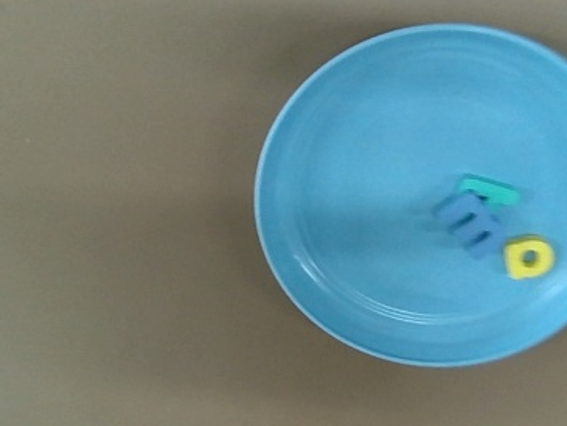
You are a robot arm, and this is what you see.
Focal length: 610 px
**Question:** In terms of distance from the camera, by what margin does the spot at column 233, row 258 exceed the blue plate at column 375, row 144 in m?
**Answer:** I'd say 0.05m.

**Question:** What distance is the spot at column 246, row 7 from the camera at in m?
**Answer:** Its depth is about 0.31m.

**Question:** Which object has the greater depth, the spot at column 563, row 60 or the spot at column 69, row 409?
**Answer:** The spot at column 69, row 409 sits farther back.

